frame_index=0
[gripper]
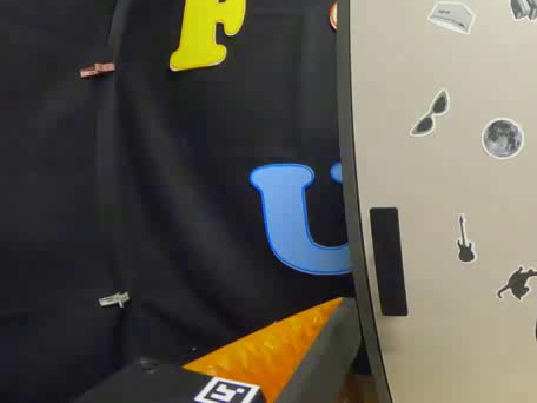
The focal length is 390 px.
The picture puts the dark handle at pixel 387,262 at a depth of 40 cm.
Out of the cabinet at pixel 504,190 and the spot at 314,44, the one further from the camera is the spot at 314,44.
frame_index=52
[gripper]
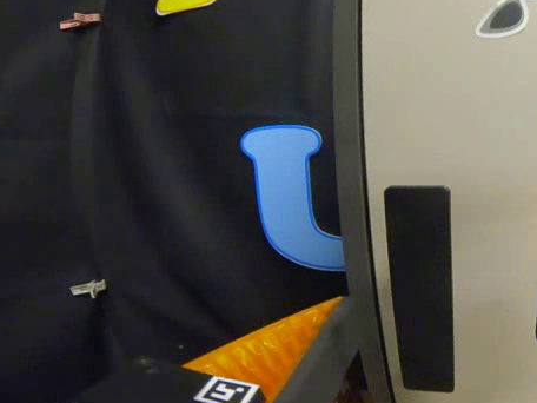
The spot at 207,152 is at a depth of 74 cm.
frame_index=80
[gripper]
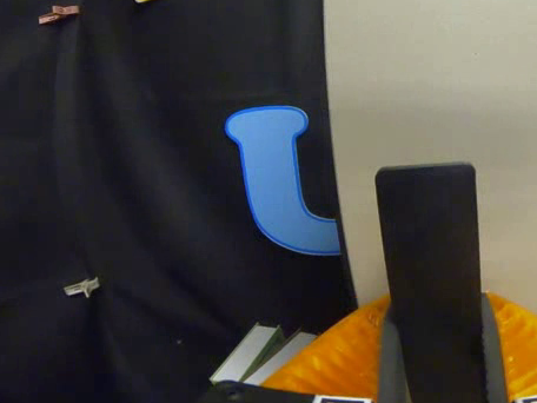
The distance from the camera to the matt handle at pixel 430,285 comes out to 12 cm.
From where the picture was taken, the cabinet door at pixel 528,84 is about 11 cm away.
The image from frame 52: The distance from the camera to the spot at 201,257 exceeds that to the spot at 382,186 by 62 cm.
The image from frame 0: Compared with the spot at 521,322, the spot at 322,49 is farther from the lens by 44 cm.
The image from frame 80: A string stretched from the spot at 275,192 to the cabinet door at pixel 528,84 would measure 54 cm.
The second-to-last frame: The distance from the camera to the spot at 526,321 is 17 cm.
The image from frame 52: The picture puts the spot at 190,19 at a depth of 70 cm.
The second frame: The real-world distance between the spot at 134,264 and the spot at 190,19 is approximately 62 cm.
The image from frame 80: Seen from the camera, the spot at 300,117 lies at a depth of 59 cm.
